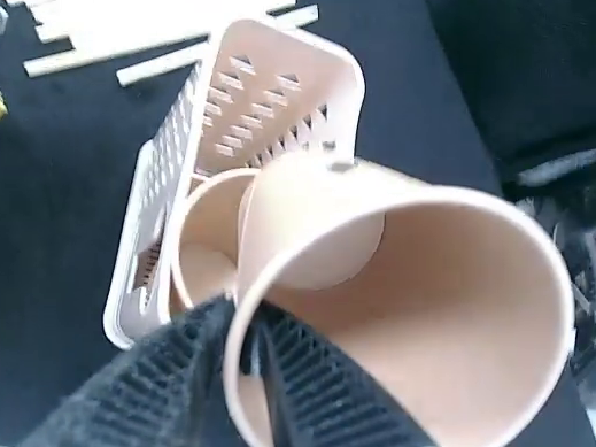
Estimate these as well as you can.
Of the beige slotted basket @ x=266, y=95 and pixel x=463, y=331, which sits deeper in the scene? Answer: Looks like the beige slotted basket @ x=266, y=95.
